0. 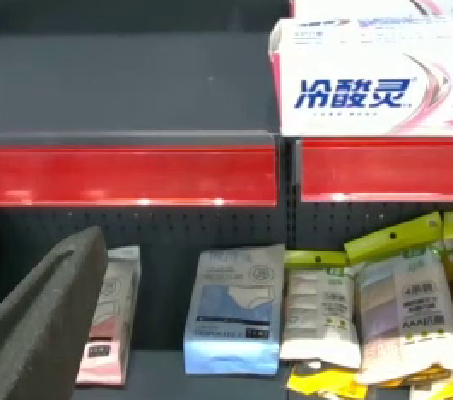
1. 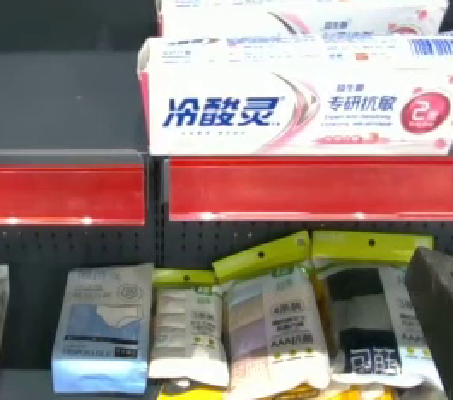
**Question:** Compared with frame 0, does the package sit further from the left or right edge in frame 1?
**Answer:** right

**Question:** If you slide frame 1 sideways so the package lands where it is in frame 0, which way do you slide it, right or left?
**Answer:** right

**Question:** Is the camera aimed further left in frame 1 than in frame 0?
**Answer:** no

